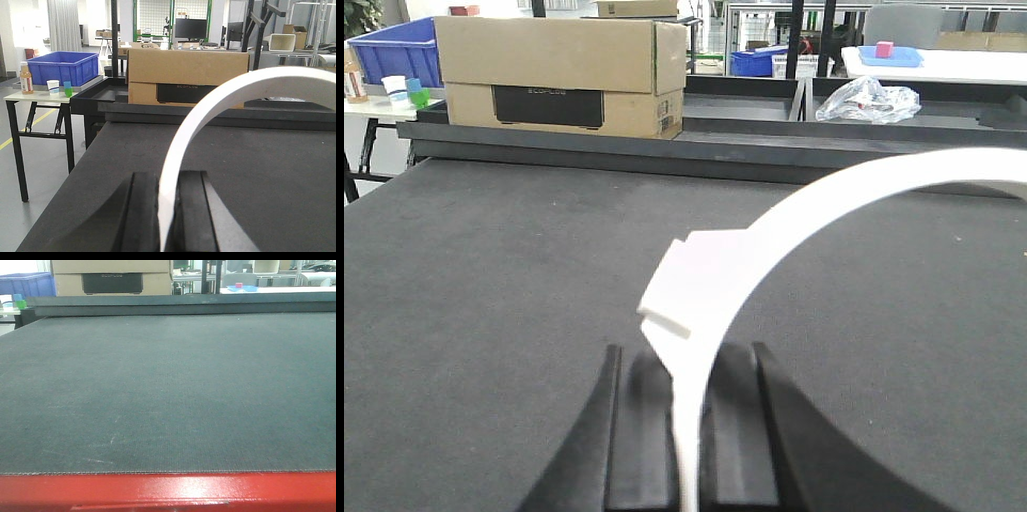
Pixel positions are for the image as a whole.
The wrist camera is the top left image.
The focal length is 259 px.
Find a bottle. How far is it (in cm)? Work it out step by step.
Pixel: (27, 78)
Edges: (23, 61), (28, 94)
Span in the image = √((28 − 23)² + (94 − 61)²) = 33 px
Physical span ≈ 20.1 cm
Depth = focal length × physical span ÷ span in the image = 259 × 20.1 ÷ 33 = 157.8 cm
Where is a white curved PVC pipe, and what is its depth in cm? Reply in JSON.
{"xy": [221, 102], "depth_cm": 12.3}
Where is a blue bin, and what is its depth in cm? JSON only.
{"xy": [63, 67], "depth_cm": 171.6}
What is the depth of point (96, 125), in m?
1.641
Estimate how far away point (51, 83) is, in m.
1.644
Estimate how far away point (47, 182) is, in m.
2.054
